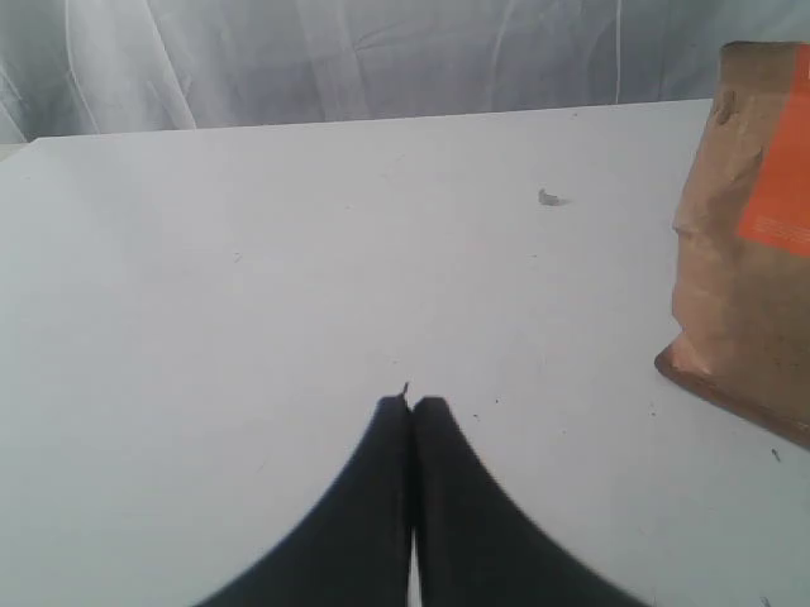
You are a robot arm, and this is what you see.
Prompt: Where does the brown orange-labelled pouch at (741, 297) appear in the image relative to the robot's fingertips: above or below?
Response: above

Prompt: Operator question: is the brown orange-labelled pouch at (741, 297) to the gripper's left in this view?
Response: no

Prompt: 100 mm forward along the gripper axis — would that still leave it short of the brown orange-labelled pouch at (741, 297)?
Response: yes

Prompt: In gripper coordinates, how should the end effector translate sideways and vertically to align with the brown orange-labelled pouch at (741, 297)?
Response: right by 149 mm, down by 36 mm

